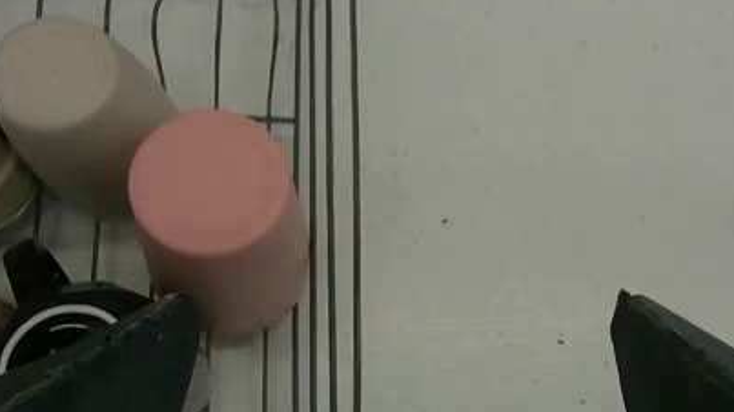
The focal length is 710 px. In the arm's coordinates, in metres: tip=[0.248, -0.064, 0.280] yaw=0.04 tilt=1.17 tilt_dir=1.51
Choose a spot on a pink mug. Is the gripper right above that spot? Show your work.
Pink mug: at (214, 195)
Spot straight below the gripper: (307, 409)
Gap right in the picture ≈ -0.049 m
Gap up in the picture ≈ 0.069 m
Picture right, in the arm's axes = (cos(yaw), sin(yaw)) = (cos(0.04), sin(0.04)) = (0.999, 0.040)
Picture up, in the arm's axes = (-sin(yaw), cos(yaw)) = (-0.040, 0.999)
Move = gap right * picture right + gap up * picture up = -0.049 * (0.999, 0.040) + 0.069 * (-0.040, 0.999) = (-0.052, 0.067) m
Goal = tip + move = (0.248, -0.064) + (-0.052, 0.067) = (0.196, 0.003) m
Distance to move = sqrt((-0.052)^2 + 0.067^2) = 0.085 m
Lined up (within 0.02 m)? 0.085 >= 0.02, so no
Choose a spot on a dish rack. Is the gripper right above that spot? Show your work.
Dish rack: at (241, 15)
Spot straight below the gripper: (307, 409)
Gap right in the picture ≈ -0.056 m
Gap up in the picture ≈ 0.242 m
Picture right, in the arm's axes = (cos(yaw), sin(yaw)) = (cos(0.04), sin(0.04)) = (0.999, 0.040)
Picture up, in the arm's axes = (-sin(yaw), cos(yaw)) = (-0.040, 0.999)
Move = gap right * picture right + gap up * picture up = -0.056 * (0.999, 0.040) + 0.242 * (-0.040, 0.999) = (-0.066, 0.240) m
Goal = tip + move = (0.248, -0.064) + (-0.066, 0.240) = (0.182, 0.176) m
Distance to move = sqrt((-0.066)^2 + 0.240^2) = 0.249 m
Lined up (within 0.02 m)? 0.249 >= 0.02, so no
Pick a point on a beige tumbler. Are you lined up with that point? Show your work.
Beige tumbler: at (75, 101)
Spot straight below the gripper: (307, 409)
Gap right in the picture ≈ -0.110 m
Gap up in the picture ≈ 0.112 m
Picture right, in the arm's axes = (cos(yaw), sin(yaw)) = (cos(0.04), sin(0.04)) = (0.999, 0.040)
Picture up, in the arm's axes = (-sin(yaw), cos(yaw)) = (-0.040, 0.999)
Move = gap right * picture right + gap up * picture up = -0.110 * (0.999, 0.040) + 0.112 * (-0.040, 0.999) = (-0.114, 0.107) m
Goal = tip + move = (0.248, -0.064) + (-0.114, 0.107) = (0.134, 0.043) m
Distance to move = sqrt((-0.114)^2 + 0.107^2) = 0.156 m
Lined up (within 0.02 m)? 0.156 >= 0.02, so no
